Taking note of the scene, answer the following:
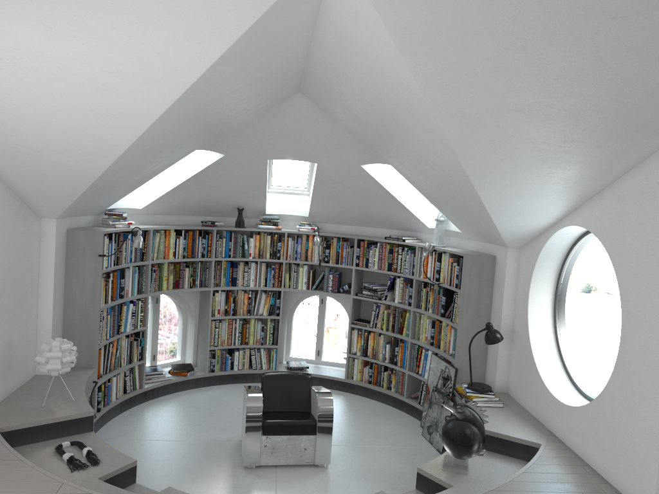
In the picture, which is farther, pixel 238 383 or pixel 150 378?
pixel 238 383

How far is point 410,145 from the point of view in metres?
4.51

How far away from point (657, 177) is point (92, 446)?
14.7 ft

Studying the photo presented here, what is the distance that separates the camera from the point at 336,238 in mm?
7472

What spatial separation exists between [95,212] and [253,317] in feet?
8.16

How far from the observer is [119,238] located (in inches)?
237

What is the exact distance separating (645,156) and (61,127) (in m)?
3.84

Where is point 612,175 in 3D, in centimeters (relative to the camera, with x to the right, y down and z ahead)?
(203, -39, 409)

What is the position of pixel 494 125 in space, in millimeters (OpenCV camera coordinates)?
(1009, -637, 3486)

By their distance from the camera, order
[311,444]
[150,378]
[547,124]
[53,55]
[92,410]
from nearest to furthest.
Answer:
1. [53,55]
2. [547,124]
3. [92,410]
4. [311,444]
5. [150,378]

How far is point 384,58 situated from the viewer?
3.07 meters

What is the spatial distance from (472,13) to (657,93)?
1290mm

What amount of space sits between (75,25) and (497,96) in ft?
7.26

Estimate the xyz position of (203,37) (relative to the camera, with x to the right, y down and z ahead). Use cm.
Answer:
(-62, -94, 278)

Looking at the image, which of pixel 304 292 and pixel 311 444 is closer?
pixel 311 444

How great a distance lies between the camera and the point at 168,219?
280 inches

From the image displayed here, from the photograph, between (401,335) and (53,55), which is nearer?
(53,55)

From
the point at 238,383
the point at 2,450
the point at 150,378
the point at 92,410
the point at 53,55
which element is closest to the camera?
the point at 53,55

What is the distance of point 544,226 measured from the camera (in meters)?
5.08

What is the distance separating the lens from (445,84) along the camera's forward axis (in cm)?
310

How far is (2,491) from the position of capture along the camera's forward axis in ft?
11.0

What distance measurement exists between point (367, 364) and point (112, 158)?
4608 millimetres

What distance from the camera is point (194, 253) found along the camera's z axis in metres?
7.07
